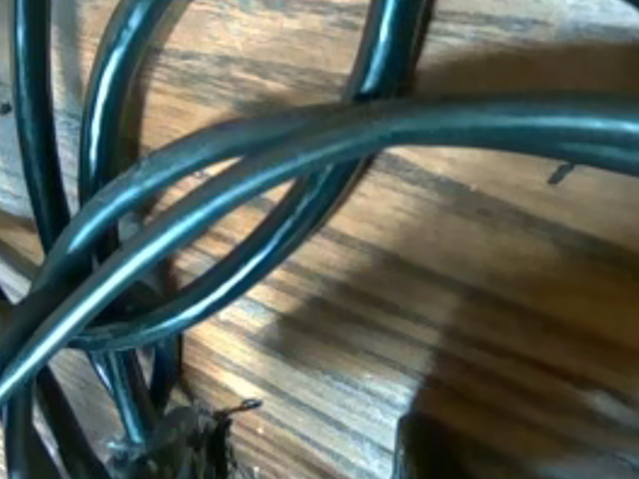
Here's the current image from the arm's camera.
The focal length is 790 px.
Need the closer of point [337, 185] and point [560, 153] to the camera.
point [560, 153]
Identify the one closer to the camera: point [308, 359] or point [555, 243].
point [555, 243]
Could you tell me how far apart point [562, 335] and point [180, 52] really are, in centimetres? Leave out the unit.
5.4
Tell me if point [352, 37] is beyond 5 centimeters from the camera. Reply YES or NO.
YES
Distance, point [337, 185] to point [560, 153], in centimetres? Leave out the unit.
2.7
